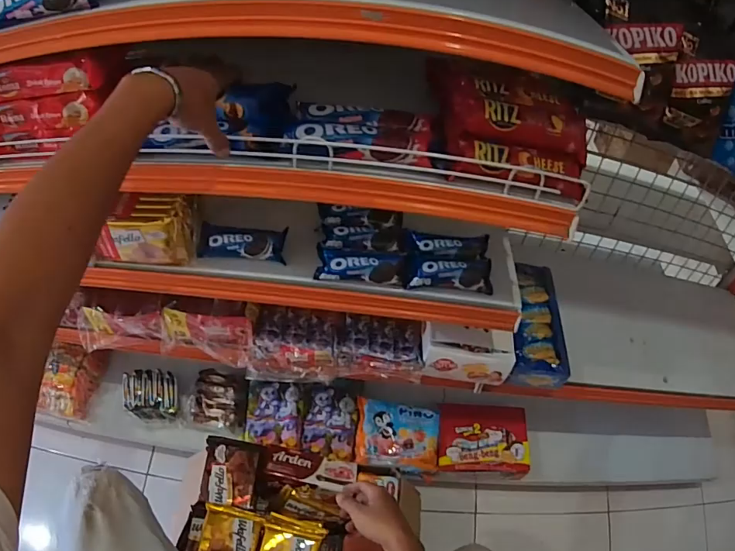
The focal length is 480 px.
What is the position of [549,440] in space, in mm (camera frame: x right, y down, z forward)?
(442, 373, 1022)

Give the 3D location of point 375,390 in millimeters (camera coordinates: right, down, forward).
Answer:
(21, 257, 1057)

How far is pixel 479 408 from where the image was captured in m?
1.035

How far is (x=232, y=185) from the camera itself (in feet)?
1.694

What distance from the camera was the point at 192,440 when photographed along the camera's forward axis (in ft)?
3.024

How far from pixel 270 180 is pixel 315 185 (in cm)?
5.0

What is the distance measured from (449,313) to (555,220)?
0.738 ft

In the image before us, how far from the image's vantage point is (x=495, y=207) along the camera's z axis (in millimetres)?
545

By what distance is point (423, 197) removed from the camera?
54.4 centimetres

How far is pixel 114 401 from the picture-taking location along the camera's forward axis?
972 millimetres

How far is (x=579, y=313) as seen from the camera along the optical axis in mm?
989

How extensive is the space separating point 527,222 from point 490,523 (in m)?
0.805

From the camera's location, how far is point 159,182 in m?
0.504

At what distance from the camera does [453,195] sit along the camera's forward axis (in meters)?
0.538

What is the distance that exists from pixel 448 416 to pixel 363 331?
1.133ft

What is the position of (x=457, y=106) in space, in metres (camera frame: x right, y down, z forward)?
(0.105, -0.191, 0.509)
